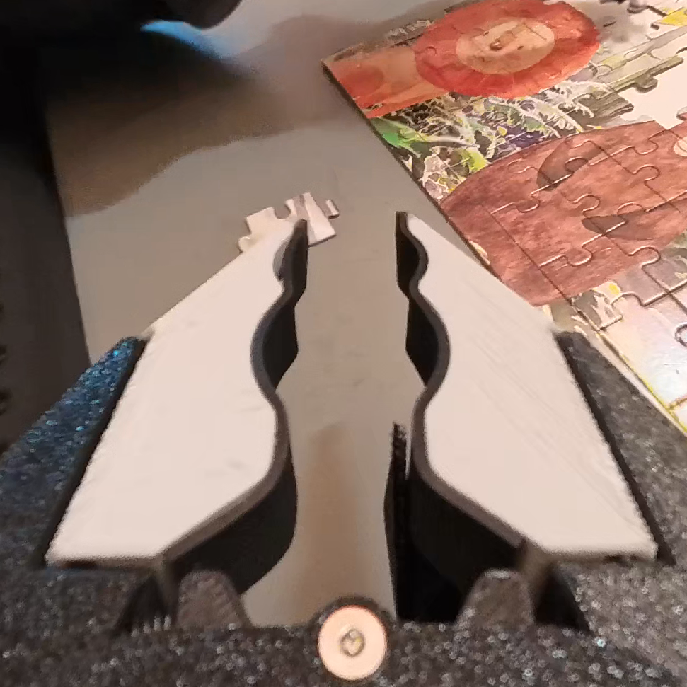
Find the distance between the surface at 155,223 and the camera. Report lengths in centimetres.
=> ~27.1 centimetres
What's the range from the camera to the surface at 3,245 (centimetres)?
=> ~25.3 centimetres
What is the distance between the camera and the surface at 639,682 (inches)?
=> ~2.0 inches
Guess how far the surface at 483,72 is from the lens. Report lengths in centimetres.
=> ~28.6 centimetres
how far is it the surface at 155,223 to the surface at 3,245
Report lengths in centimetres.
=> ~6.4 centimetres
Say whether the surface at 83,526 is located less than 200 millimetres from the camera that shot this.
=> yep
